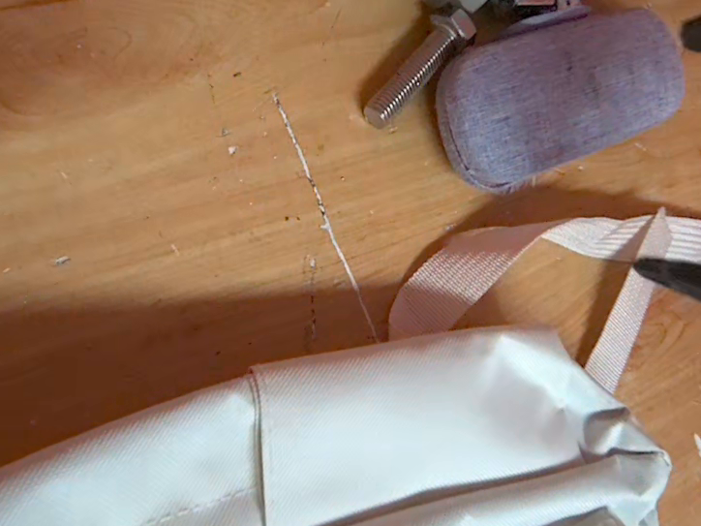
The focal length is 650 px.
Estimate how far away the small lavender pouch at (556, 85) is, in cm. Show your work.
Physical span ≈ 6.3 cm
Endpoints: (532, 26), (586, 155)
Apparent span = √((586 - 532)² + (155 - 26)²) = 140 px
Distance from the camera = focal length · physical span / apparent span = 650 · 6.3 / 140 = 29.2 cm
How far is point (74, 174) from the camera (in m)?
0.23
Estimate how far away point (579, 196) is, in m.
0.34
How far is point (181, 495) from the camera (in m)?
0.19
